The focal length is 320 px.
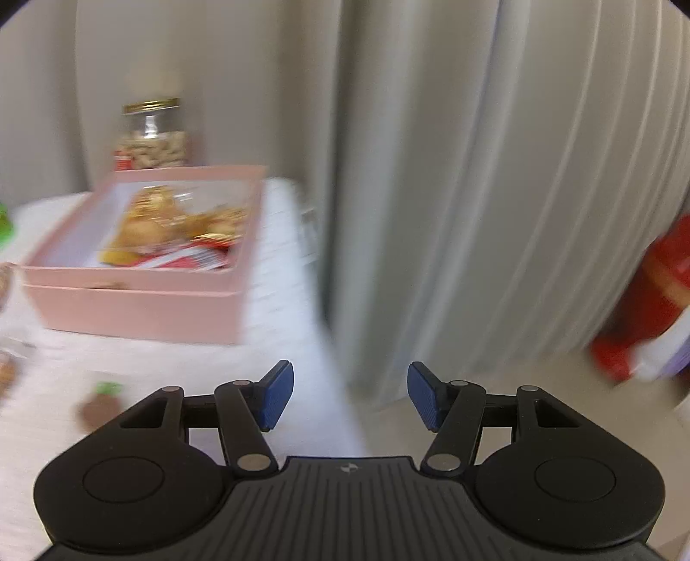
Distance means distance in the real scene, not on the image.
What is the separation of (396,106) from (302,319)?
12.51 inches

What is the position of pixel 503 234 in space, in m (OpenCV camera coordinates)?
(0.295, -0.118, 0.558)

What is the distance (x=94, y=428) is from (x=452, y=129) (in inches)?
20.95

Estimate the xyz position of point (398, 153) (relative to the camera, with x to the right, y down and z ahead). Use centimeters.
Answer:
(7.5, -21.1, 44.4)

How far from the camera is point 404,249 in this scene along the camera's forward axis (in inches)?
22.07

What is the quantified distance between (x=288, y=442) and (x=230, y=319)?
0.308 ft

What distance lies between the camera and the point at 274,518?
0.043 metres

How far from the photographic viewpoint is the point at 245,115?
16.59 inches

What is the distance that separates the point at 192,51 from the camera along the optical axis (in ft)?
1.084

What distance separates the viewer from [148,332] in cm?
21.9

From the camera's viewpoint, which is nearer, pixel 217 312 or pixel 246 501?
pixel 246 501

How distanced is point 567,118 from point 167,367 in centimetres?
66.9

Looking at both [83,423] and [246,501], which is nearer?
[246,501]

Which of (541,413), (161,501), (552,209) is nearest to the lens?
(161,501)

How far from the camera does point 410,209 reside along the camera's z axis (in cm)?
51.0

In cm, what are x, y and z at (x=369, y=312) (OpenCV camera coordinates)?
(4.6, 3.2, 66.6)

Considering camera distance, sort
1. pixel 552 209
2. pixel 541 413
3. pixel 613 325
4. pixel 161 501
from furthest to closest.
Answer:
1. pixel 613 325
2. pixel 552 209
3. pixel 541 413
4. pixel 161 501

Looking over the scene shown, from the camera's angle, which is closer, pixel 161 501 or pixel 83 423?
pixel 161 501

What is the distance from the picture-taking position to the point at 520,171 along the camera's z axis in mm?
472

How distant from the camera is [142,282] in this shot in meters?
0.195

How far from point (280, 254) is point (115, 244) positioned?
183 mm

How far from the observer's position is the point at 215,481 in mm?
50

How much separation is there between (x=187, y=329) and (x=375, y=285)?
1.442 feet
